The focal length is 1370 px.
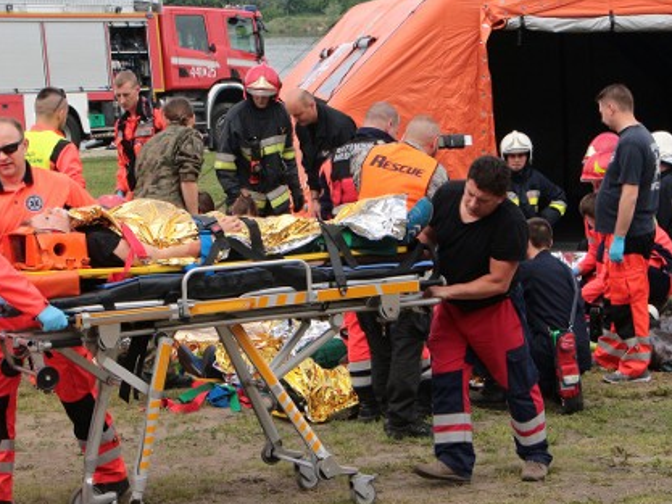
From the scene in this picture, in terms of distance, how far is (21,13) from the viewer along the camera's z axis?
2560cm

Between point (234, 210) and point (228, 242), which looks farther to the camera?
point (234, 210)

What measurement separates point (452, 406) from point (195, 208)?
121 inches

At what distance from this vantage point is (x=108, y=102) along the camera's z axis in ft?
87.2

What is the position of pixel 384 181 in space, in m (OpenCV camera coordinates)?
(0.25, -0.37, 7.22)

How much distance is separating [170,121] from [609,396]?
3497 mm

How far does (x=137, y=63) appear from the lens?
88.4ft

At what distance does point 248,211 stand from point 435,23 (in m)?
3.84

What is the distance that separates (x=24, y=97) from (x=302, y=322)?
19.8 meters

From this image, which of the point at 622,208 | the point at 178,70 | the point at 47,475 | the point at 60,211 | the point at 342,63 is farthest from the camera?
the point at 178,70

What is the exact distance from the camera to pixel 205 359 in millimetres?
8716

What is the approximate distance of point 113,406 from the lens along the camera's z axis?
8.43 metres

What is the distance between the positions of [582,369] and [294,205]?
306 cm

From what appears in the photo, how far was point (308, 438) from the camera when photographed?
20.6ft

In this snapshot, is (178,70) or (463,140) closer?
(463,140)

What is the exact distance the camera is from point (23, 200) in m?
6.14

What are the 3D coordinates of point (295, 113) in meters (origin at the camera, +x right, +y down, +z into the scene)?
(-0.28, -0.95, 9.38)

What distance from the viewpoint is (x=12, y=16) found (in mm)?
25383

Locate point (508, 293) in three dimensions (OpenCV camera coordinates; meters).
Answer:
(0.83, 0.20, 6.61)

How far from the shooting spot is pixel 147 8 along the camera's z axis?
2696cm

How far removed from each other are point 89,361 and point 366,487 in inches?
55.4

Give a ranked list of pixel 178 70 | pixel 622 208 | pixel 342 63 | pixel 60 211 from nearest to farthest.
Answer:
pixel 60 211
pixel 622 208
pixel 342 63
pixel 178 70

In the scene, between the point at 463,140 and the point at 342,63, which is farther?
the point at 342,63
